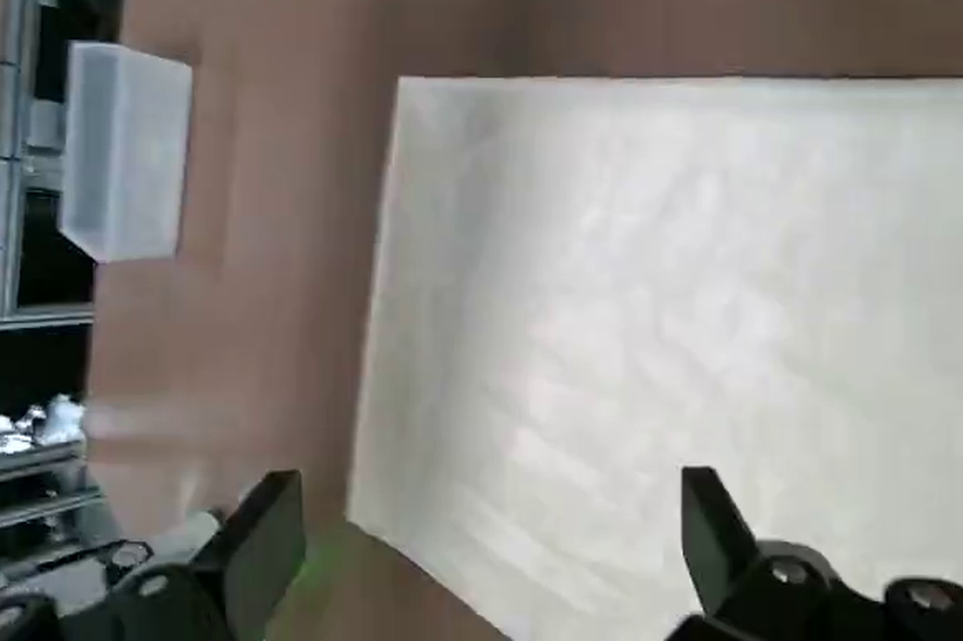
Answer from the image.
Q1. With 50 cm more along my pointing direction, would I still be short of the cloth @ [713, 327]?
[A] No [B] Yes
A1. A

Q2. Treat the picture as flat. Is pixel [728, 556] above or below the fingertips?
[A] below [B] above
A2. A

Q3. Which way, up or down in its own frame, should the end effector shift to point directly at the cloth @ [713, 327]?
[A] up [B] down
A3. B

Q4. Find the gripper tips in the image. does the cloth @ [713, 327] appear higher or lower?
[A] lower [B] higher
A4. B

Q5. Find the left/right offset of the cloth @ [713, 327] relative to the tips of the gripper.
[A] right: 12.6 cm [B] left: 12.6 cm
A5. A

